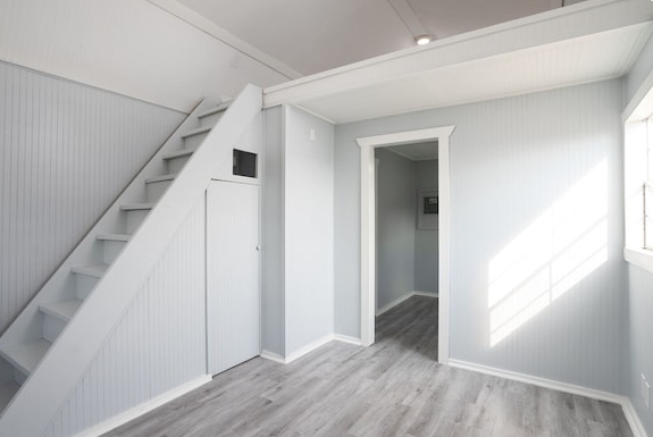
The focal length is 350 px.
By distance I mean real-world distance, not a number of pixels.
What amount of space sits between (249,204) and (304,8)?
7.00 ft

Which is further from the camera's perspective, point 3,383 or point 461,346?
point 461,346

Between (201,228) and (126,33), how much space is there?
66.4 inches

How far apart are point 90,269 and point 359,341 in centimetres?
255

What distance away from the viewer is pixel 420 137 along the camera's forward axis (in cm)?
332

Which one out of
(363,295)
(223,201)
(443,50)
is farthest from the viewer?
(363,295)

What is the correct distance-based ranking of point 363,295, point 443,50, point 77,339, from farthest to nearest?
point 363,295 → point 443,50 → point 77,339

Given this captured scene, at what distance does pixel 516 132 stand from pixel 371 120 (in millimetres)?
1324

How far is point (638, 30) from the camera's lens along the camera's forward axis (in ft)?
6.35

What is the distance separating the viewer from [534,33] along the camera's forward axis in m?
2.11

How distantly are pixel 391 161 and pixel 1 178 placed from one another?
445cm

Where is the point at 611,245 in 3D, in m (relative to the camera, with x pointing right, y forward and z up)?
(2.04, 2.60, -0.19)

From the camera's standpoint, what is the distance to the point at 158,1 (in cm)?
286

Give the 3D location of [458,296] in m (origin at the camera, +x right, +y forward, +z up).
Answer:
(1.16, 3.17, -0.69)

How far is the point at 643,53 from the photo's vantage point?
2.12 m

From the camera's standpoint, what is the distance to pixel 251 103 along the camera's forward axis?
10.2ft

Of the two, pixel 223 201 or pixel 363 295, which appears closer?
pixel 223 201

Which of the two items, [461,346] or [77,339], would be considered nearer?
[77,339]

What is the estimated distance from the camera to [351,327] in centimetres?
374

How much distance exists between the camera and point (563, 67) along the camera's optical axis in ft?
7.89

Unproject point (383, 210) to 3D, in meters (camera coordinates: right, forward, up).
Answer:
(0.80, 5.04, 0.11)

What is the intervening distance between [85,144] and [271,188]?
4.89 feet

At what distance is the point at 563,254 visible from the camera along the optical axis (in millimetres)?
2759
